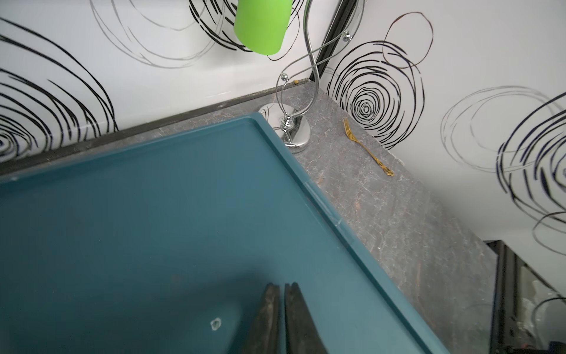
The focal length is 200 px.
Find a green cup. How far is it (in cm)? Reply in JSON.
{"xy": [262, 16], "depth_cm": 28.3}
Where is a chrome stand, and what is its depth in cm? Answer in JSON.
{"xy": [287, 122], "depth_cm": 48.5}
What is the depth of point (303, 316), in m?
0.070
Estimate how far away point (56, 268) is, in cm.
8.5
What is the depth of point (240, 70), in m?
0.492
